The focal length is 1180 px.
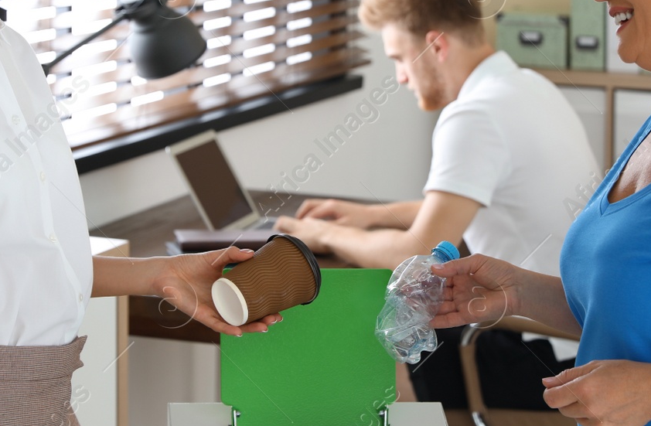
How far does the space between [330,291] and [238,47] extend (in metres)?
2.14

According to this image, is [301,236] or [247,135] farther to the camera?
[247,135]

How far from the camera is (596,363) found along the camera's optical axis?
125cm

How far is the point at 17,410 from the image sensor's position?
1.37m

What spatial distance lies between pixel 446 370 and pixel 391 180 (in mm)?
1806

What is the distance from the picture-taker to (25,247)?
134 cm

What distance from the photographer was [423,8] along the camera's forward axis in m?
2.77

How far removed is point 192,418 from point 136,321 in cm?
120

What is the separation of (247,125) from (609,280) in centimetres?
217

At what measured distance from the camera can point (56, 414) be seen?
1422 mm

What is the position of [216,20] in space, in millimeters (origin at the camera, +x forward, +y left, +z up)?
(3278, 306, 538)

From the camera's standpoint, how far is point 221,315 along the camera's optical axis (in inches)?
53.0

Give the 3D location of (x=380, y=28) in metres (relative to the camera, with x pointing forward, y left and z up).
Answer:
(2.91, -0.14, 0.46)

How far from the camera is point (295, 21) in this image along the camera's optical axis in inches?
145

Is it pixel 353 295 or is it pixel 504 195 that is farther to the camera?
pixel 504 195

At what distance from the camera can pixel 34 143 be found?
138 centimetres

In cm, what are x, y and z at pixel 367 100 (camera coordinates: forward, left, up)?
(412, -15, 39)

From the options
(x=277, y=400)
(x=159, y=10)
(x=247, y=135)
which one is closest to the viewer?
(x=277, y=400)

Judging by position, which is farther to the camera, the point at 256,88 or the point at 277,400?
the point at 256,88

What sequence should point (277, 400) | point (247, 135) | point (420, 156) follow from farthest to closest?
point (420, 156) > point (247, 135) > point (277, 400)

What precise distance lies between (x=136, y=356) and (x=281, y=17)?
3.78ft

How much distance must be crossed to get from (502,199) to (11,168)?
4.96 ft

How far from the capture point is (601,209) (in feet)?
4.67
